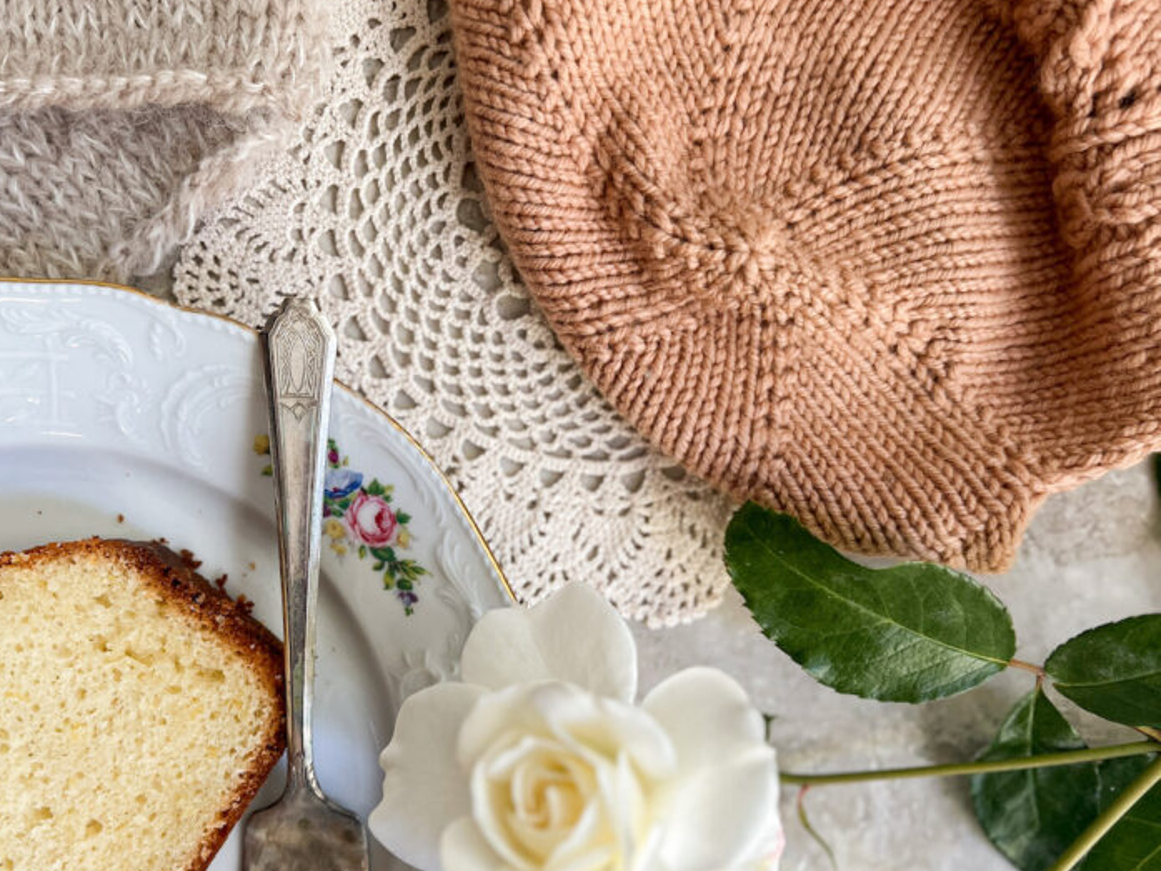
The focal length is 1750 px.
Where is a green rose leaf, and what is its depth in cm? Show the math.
Position in the image: (867, 613)
Edges: (727, 555), (1003, 668)
Size in pixels = sqrt((1003 - 727)^2 + (668 - 555)^2) = 298 px
Real size ≈ 5.9 cm
Distance from the camera = focal length * real size / size in pixels = 1750 * 5.9 / 298 = 34.6 cm
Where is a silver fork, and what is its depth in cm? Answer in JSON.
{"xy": [303, 810], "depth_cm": 36.7}
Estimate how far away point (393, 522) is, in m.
0.365
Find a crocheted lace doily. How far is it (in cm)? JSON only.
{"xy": [453, 262], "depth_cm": 38.1}
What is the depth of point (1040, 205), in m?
0.369
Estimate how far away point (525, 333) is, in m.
0.383
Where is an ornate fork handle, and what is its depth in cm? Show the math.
Position in the image: (298, 500)
Edges: (298, 302), (302, 780)
Size in pixels = sqrt((302 - 298)^2 + (780 - 302)^2) = 478 px
Real size ≈ 9.8 cm
Distance from the camera = focal length * real size / size in pixels = 1750 * 9.8 / 478 = 35.9 cm
